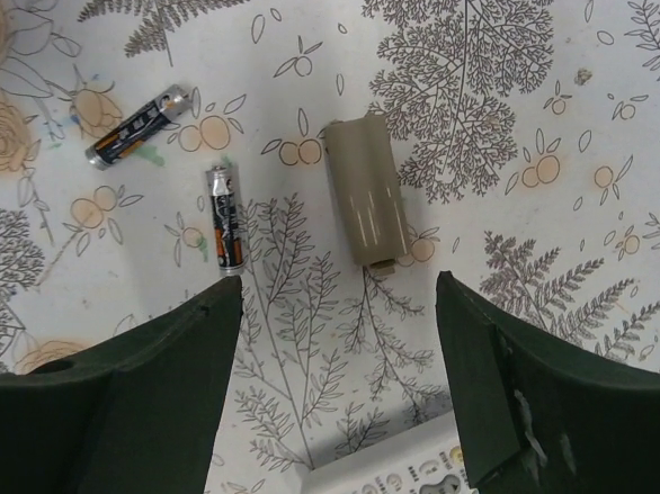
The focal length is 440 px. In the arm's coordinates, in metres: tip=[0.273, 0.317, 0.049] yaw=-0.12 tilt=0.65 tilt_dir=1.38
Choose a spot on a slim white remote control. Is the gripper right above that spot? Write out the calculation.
Slim white remote control: pixel (418, 460)
Going straight down, the gripper lands at: (334, 257)
Error right in the image ≈ 0.034 m
Error up in the image ≈ -0.084 m
Image right, in the arm's axes = (cos(yaw), sin(yaw)) = (cos(-0.12), sin(-0.12)) = (0.993, -0.120)
Image up, in the arm's axes = (-sin(yaw), cos(yaw)) = (0.120, 0.993)
Move = error right · image right + error up · image up = 0.034 · (0.993, -0.120) + (-0.084) · (0.120, 0.993) = (0.024, -0.087) m
Target = tip + move = (0.273, 0.317) + (0.024, -0.087) = (0.297, 0.230) m
Distance to move = √(0.024² + (-0.087)²) = 0.090 m
Lined up (within 0.02 m)? 0.090 ≥ 0.02, so no
